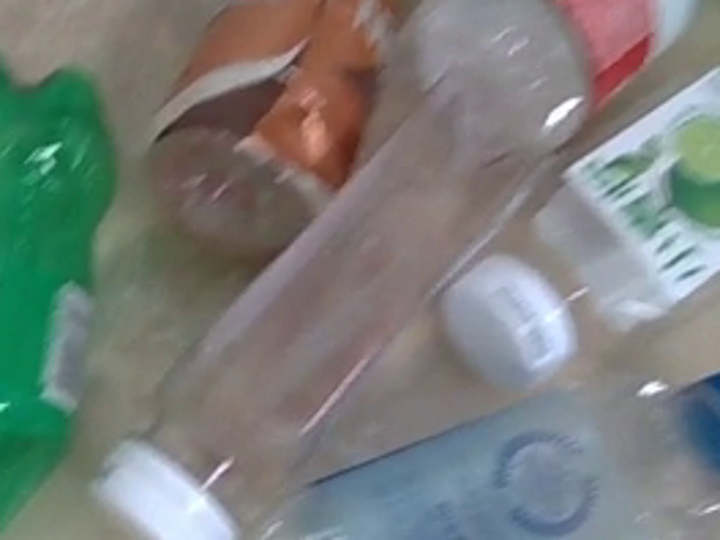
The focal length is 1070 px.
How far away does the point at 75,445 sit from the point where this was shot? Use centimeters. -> 31.0 centimeters.
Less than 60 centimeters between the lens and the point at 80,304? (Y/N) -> Y.
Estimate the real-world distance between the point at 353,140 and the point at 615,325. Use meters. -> 0.114 meters.
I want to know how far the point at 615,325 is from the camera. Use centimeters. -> 36.4 centimeters.
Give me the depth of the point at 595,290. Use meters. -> 0.350 meters.
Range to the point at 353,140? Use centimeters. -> 31.6 centimeters.
